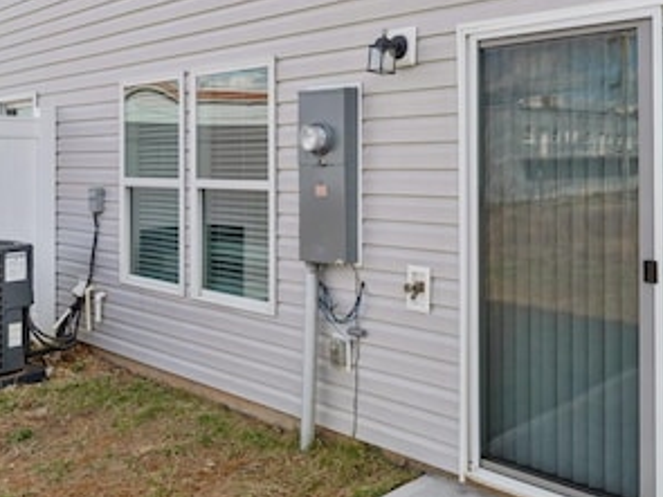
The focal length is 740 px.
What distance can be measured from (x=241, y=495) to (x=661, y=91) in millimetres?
2528

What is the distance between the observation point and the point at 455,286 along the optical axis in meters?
3.37

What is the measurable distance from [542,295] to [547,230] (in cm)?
28

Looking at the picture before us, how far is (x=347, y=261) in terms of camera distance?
3.86 metres

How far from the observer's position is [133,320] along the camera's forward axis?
5823 millimetres

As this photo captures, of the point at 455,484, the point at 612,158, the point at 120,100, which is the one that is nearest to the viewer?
the point at 612,158

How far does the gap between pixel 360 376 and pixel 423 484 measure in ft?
2.30

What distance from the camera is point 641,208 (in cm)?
259

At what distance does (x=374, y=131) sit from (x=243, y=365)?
1.80 m

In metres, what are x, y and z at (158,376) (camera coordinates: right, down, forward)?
(-1.18, 0.90, 5.58)

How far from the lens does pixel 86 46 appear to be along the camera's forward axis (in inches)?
244

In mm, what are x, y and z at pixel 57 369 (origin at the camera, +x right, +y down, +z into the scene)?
(-1978, 890, 5977)

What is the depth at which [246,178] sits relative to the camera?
4712 millimetres

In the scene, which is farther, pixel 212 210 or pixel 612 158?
pixel 212 210

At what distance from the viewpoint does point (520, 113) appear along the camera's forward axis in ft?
10.0

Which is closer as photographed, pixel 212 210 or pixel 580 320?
pixel 580 320

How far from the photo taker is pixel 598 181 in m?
2.76

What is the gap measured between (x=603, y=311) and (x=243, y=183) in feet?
8.44

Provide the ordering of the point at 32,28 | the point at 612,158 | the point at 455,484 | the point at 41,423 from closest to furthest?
the point at 612,158, the point at 455,484, the point at 41,423, the point at 32,28

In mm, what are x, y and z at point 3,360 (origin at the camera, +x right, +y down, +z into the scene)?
(-2181, 756, 5560)

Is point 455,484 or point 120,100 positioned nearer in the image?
point 455,484

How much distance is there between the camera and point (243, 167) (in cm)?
473

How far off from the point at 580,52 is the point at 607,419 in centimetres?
147
